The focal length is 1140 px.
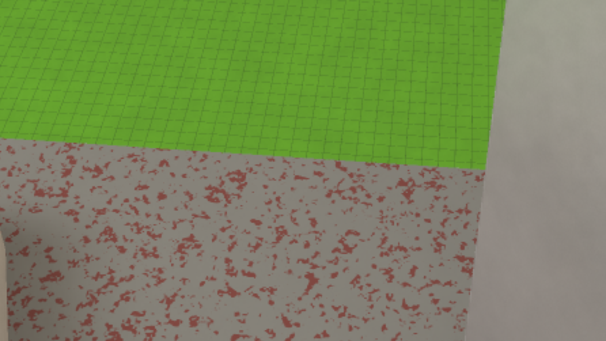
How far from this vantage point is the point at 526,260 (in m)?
0.492

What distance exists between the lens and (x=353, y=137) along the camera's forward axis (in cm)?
167.7

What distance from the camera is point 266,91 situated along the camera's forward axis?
1.750 m

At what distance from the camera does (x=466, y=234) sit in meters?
0.667

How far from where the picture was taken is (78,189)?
0.700 metres
